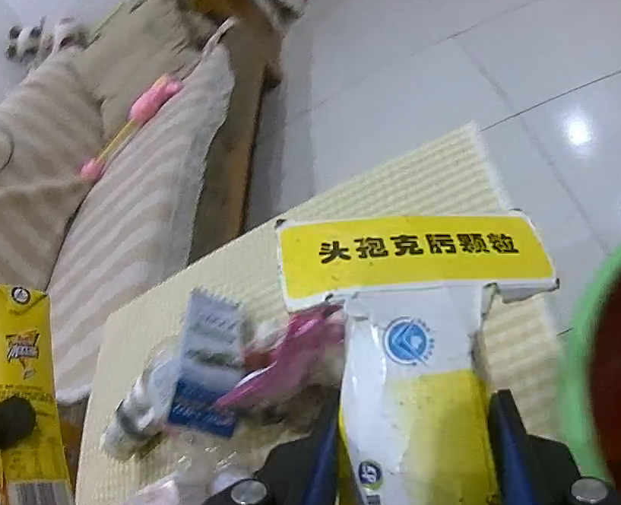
Query: how about the spot at (235, 34), is it farther than 200 cm from the camera
Options: Yes | No
Result: No
Query: Camera distance of the blue-and-white box at (207, 364)?
Options: 30 cm | 91 cm | 17 cm | 53 cm
Result: 30 cm
Query: how much behind the flattened yellow-and-white medicine box at (423, 417) is the spot at (573, 424)
Options: 9 cm | 5 cm
Result: 9 cm
